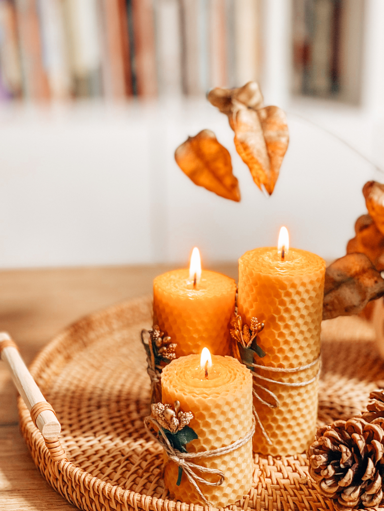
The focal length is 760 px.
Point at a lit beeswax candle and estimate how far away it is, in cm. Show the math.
Location: (284, 339)
Edges: (282, 229), (289, 453)
Size in pixels = √((289 − 282)² + (453 − 229)²) = 224 px
Physical size ≈ 14.5 cm
Depth = focal length × physical size ÷ size in pixels = 760 × 14.5 ÷ 224 = 49.2 cm
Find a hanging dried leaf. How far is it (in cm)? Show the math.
Location: (255, 131)
Edges: (235, 89), (275, 183)
Size in pixels = √((275 − 235)² + (183 − 89)²) = 102 px
Physical size ≈ 6.5 cm
Depth = focal length × physical size ÷ size in pixels = 760 × 6.5 ÷ 102 = 48.4 cm
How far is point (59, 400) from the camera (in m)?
0.59
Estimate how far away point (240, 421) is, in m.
0.45
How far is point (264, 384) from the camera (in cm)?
50.0
